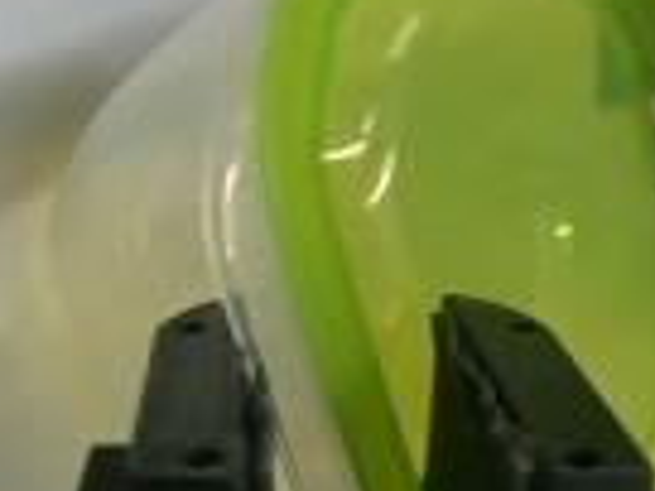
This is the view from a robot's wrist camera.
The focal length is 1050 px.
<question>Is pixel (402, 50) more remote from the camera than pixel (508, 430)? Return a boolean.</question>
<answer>True</answer>
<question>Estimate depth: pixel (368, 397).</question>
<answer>Roughly 9.6 centimetres from the viewpoint.</answer>
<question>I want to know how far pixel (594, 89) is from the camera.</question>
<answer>15.3 centimetres from the camera.</answer>
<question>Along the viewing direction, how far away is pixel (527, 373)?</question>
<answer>I'd say 8.9 centimetres.</answer>
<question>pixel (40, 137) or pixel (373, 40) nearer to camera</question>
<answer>Pixel (373, 40) is the nearer one.</answer>
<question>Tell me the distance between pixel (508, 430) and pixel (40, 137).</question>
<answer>About 11.9 centimetres.</answer>
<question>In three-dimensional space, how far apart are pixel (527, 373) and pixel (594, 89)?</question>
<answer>That's roughly 7.4 centimetres.</answer>
